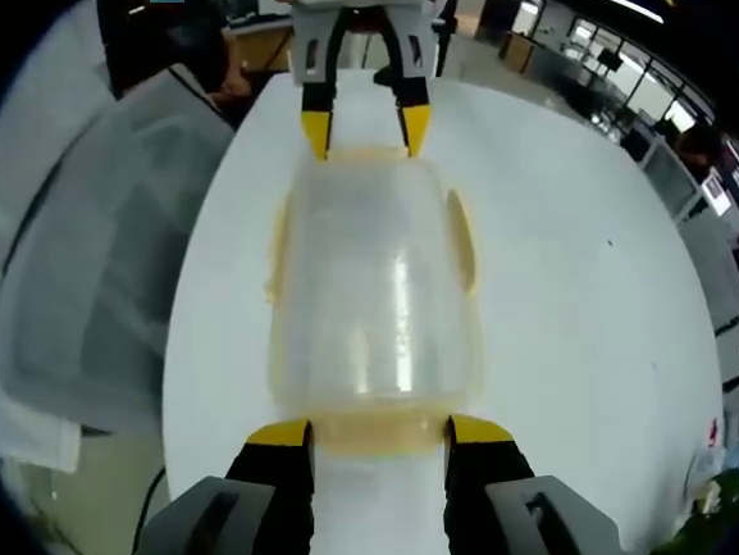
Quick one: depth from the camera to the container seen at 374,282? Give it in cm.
About 19.6 cm.
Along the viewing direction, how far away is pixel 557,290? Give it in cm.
About 25.7 cm.
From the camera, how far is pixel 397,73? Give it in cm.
About 15.1 cm.
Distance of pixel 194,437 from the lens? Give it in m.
About 0.166 m.
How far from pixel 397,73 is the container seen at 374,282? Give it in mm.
About 156 mm.
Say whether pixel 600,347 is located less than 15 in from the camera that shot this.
Yes.
